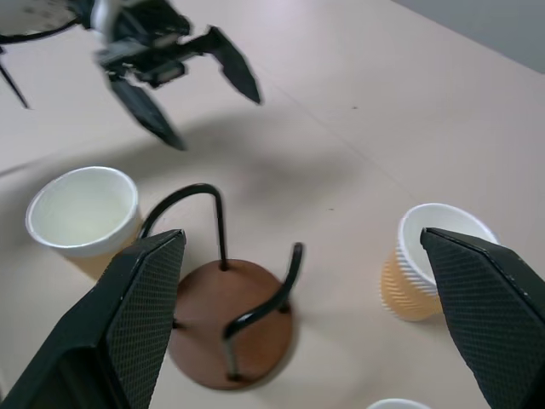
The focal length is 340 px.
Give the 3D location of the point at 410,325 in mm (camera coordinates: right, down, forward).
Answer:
(121, 102, 288)

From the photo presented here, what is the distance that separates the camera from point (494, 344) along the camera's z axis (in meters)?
0.07

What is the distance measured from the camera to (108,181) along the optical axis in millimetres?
268

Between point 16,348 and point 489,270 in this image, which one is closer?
point 489,270

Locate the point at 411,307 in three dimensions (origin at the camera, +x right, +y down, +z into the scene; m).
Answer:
(0.114, 0.081, 0.268)

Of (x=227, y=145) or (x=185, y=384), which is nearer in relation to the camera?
(x=185, y=384)

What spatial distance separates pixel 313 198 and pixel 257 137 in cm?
10.8

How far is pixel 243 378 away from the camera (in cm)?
25.1

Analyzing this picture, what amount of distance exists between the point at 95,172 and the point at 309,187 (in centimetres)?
20.9

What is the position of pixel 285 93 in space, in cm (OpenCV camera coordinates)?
(2.4, -15.5, 46.9)

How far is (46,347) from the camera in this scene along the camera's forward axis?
57 mm

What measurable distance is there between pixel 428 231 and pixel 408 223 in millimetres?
163

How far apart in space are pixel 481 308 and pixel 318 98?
428 mm

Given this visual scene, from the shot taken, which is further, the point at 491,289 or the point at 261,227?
the point at 261,227

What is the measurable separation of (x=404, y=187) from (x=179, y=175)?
0.25 m

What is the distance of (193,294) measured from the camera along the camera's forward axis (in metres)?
0.28

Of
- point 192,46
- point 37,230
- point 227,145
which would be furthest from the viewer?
point 227,145

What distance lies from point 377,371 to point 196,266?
0.571 ft

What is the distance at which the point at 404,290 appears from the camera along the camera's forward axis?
0.26 metres

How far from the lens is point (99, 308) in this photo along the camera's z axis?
0.204 ft

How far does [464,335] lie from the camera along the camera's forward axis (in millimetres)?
81

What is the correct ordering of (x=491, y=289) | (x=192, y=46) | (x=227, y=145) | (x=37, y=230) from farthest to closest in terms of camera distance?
(x=227, y=145) > (x=192, y=46) > (x=37, y=230) > (x=491, y=289)

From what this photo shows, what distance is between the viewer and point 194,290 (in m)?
0.29
